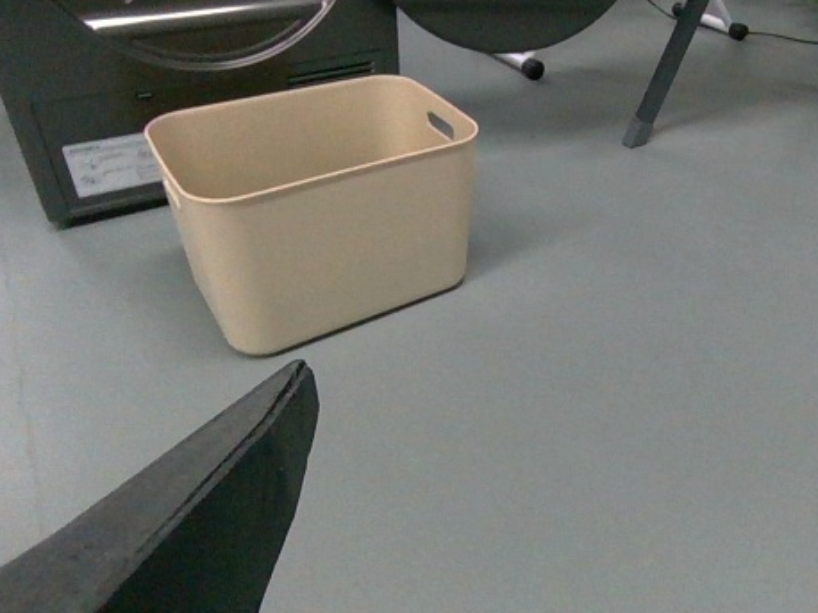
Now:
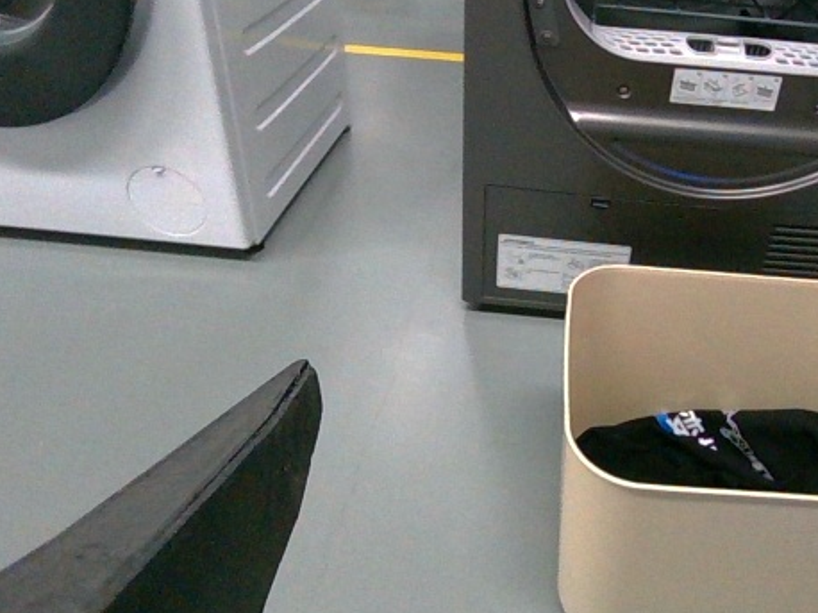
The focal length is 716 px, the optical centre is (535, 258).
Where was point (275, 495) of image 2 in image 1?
on the gripper
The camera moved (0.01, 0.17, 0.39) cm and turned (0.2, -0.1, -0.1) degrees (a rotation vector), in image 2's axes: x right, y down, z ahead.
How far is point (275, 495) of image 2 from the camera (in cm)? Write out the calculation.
Match in image 1: it moves with the camera, so can't triangulate
Depth by eye ≈ 8.6 cm
